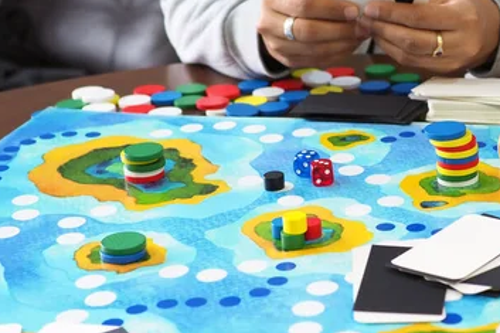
What's the distance from my viewpoint to the black playing card at <395, 288>?
a: 36.3 in
b: 68.5 in
c: 129.3 in
d: 244.0 in
Answer: a
What depth would a depth sensor at the camera report for the white playing card at <462, 247>?
a: 78.2 in
b: 18.1 in
c: 8.7 in
d: 37.7 in
Answer: d
Range to the pile of game tokens at <453, 155>?
a: 41.5 in
b: 12.8 in
c: 18.9 in
d: 28.0 in
Answer: a
Where along the depth axis is point <68, 251>, counting from the camera?
a: 39.2 in
b: 68.4 in
c: 12.9 in
d: 22.5 in
Answer: a
Quick one: depth of the fan of playing cards at <459, 268>?
a: 36.7 in
b: 4.9 in
c: 18.8 in
d: 9.6 in
Answer: a
How much distance separates the camera from point <102, 169>?
a: 44.6 in
b: 20.6 in
Answer: a
